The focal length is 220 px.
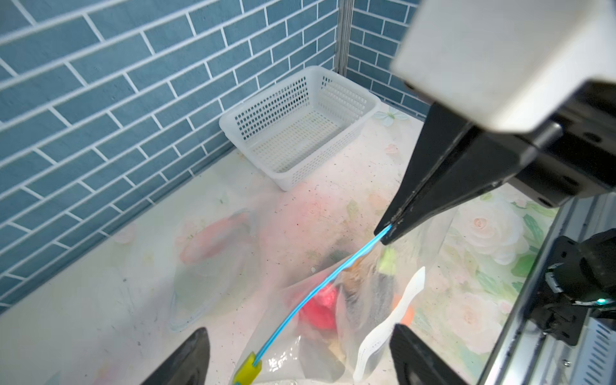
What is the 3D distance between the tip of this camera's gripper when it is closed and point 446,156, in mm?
99

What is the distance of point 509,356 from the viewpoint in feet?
1.185

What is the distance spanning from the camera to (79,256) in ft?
1.693

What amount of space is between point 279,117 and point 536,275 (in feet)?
2.257

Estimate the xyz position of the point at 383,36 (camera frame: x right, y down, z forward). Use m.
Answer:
(0.256, -0.496, 0.660)

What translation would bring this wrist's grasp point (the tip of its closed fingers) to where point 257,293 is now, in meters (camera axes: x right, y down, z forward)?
(-0.084, 0.105, 0.340)

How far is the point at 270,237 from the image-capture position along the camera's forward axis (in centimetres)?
49.3

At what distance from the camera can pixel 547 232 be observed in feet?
1.516

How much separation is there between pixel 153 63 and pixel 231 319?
487 mm

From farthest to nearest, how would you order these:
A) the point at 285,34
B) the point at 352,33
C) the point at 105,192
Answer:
the point at 352,33 > the point at 285,34 > the point at 105,192

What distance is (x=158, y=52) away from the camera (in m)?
0.415

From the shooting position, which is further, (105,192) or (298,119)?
(298,119)

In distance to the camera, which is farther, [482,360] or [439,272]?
[439,272]

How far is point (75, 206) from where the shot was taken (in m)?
0.455

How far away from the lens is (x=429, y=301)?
40.8cm

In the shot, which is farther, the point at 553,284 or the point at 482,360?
the point at 553,284

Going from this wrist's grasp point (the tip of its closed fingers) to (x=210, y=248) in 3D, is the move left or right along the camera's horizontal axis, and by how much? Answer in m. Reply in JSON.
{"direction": "left", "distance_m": 0.200}

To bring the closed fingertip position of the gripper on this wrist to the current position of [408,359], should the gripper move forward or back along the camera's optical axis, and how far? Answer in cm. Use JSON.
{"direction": "back", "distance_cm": 1.7}

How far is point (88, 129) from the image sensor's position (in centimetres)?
40.1

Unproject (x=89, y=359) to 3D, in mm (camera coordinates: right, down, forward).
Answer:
(-389, 255, 396)

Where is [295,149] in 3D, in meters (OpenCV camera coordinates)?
(-0.013, -0.163, 0.621)

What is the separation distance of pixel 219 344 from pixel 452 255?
486mm

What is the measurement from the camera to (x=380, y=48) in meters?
0.685

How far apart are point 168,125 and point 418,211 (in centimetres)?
56.7

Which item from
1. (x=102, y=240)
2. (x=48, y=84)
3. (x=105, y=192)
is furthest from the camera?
(x=102, y=240)

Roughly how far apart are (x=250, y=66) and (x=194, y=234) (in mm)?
428

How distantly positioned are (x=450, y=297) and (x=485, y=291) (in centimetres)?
7.0
